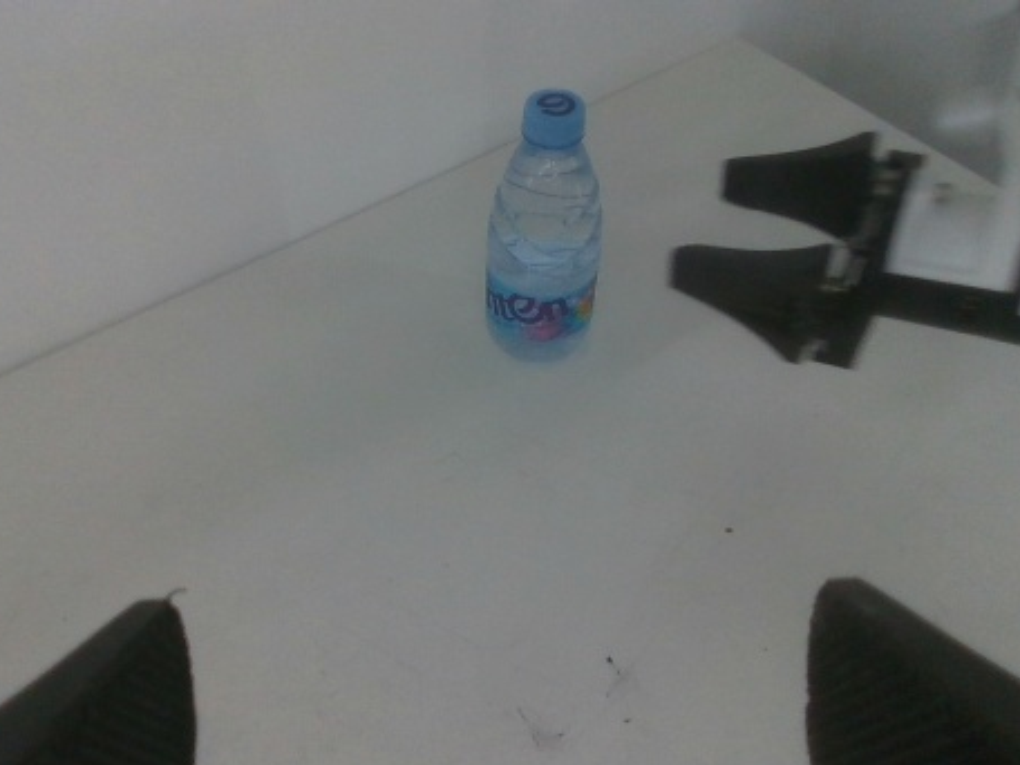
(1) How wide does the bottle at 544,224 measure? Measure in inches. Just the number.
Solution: 2.4
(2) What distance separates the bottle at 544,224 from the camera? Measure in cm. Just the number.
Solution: 54.2
